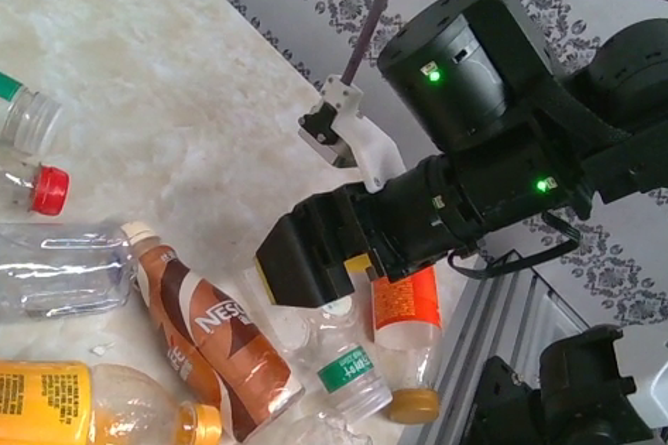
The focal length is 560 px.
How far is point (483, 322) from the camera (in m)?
0.62
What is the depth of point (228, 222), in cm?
47.2
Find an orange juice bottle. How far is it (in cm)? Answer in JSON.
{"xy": [102, 421], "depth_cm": 27.0}
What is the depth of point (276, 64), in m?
0.65
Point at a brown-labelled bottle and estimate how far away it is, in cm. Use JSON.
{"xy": [218, 349], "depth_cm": 33.6}
